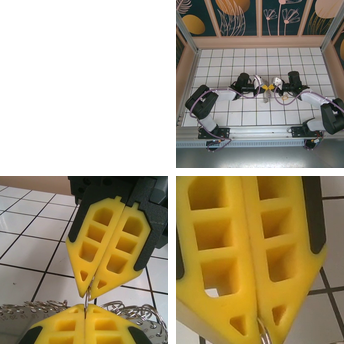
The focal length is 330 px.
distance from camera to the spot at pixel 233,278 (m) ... 0.100
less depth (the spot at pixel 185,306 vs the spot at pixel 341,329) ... spot at pixel 185,306
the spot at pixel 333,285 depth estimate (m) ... 0.264
